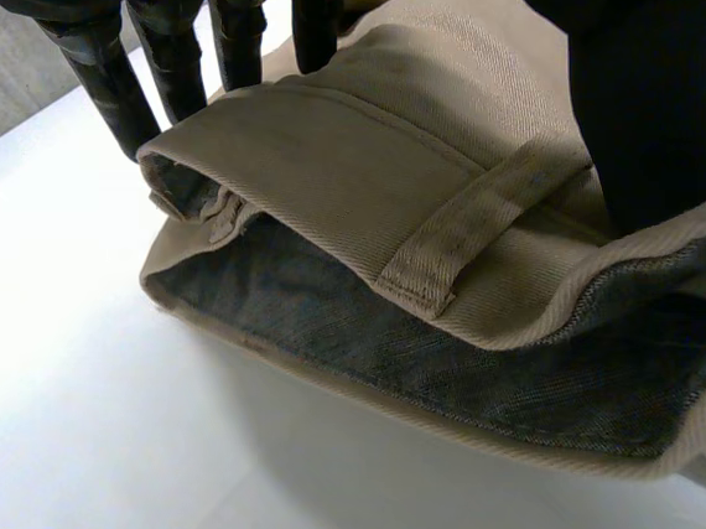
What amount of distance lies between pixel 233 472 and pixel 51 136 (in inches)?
15.20

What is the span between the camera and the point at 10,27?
18.80 inches

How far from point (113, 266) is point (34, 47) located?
41.8 cm

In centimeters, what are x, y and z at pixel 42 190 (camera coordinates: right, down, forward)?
(-20.8, -5.0, 31.8)

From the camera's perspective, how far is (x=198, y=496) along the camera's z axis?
5.79 inches

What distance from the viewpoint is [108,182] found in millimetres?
285

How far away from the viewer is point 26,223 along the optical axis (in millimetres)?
285

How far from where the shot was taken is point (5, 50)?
48.1cm

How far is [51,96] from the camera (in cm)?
51.9

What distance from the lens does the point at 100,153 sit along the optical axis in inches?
12.87

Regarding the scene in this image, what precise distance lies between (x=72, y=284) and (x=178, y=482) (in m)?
0.119

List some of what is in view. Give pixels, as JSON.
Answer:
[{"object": "table", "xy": [53, 382]}, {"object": "trousers", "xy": [374, 134]}]

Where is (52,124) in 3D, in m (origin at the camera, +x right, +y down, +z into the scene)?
(-0.278, -0.130, 0.440)

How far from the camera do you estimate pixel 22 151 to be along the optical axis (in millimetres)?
411
